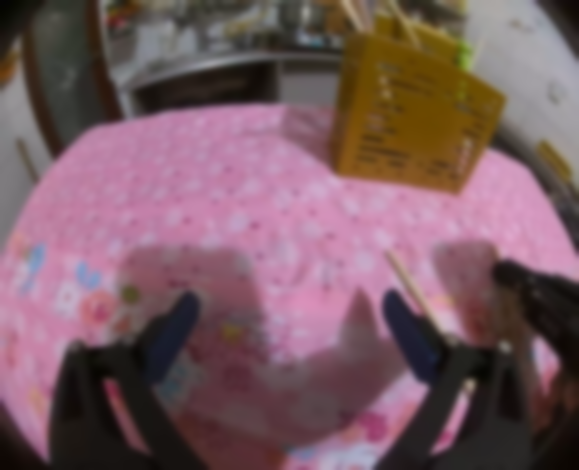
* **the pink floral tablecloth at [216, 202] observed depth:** 169 millimetres
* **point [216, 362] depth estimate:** 100 millimetres
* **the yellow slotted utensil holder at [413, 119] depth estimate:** 146 millimetres
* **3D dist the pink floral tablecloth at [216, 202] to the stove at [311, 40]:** 968 millimetres
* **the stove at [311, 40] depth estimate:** 701 millimetres
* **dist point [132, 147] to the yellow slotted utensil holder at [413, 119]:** 319 millimetres
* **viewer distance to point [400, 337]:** 86 millimetres
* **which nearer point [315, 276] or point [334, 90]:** point [315, 276]
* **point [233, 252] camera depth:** 143 millimetres
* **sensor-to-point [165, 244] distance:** 143 millimetres
